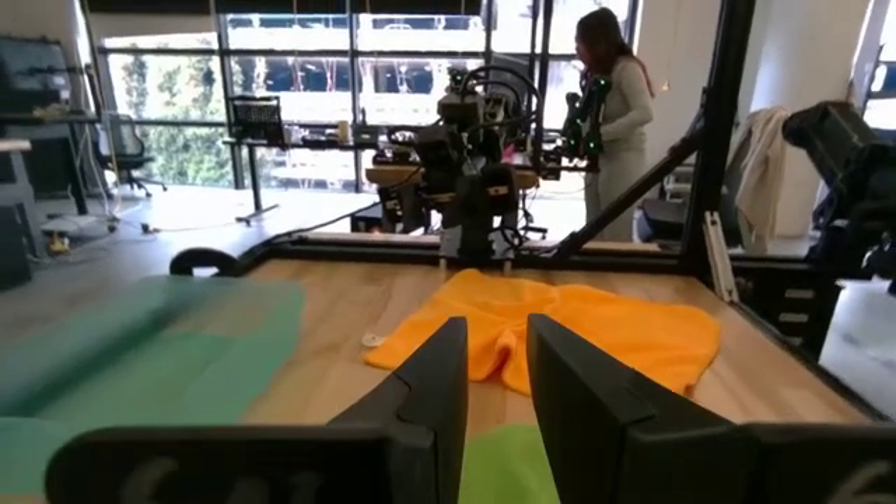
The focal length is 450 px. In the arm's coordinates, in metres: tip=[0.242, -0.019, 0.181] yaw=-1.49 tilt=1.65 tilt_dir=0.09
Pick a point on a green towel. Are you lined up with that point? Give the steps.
Green towel: at (506, 478)
Going straight down, the gripper lands: below the image
Error right in the image ≈ 0.031 m
Error up in the image ≈ 0.161 m
Image right, in the arm's axes = (cos(yaw), sin(yaw)) = (cos(-1.49), sin(-1.49)) = (0.081, -0.997)
Image up, in the arm's axes = (-sin(yaw), cos(yaw)) = (0.997, 0.081)
Move = error right × image right + error up × image up = 0.031 × (0.081, -0.997) + 0.161 × (0.997, 0.081) = (0.163, -0.018) m
Target = tip + move = (0.242, -0.019) + (0.163, -0.018) = (0.405, -0.037) m
Length of the move = √(0.163² + (-0.018)²) = 0.164 m
Lined up (within 0.02 m)? 0.164 ≥ 0.02, so no
